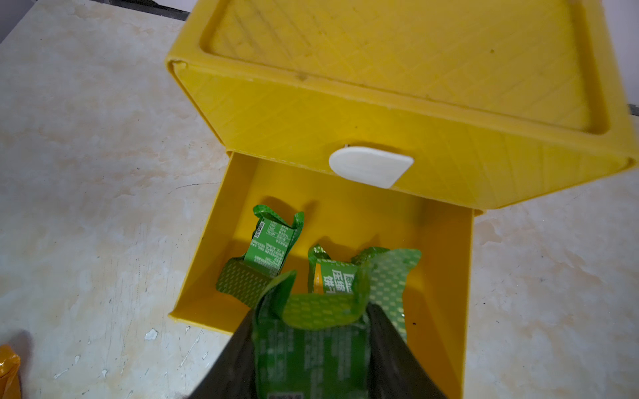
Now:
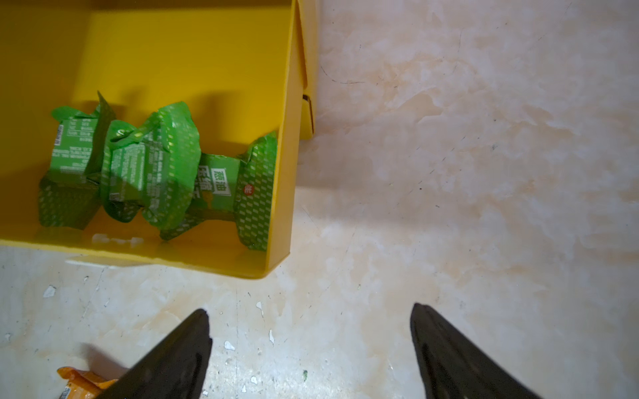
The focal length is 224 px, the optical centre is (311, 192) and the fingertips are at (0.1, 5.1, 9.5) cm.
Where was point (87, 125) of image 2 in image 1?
[284, 232]
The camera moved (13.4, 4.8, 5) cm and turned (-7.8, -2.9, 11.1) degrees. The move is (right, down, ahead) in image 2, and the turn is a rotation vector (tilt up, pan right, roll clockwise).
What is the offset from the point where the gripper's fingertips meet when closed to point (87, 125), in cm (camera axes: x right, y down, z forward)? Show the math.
Same point in image 1: (284, 232)
Lens distortion: small
With the camera's turn undone = (284, 232) rotated by (7.8, 2.9, -11.1) degrees = (301, 204)
Shift in x = 301 - 87 = 214 px
Pixels from centre = 301 - 311 = -10 px
Depth = (focal length · move right - pixels from centre · move ahead) / shift = (224 · 13.4 - (-10) · 5) / 214 = (3001.6 - (-50)) / 214 = 3051.6 / 214 = 14.3 cm
Right of the camera ≈ -14.4 cm
Down from the camera ≈ -3.9 cm
Offset = (right, down, depth) - fingertips = (-14.4, -3.9, 14.3) - (0.1, 5.1, 9.5) = (-14.5, -9.0, 4.8) cm
Would the fingertips close on that exact spot? no
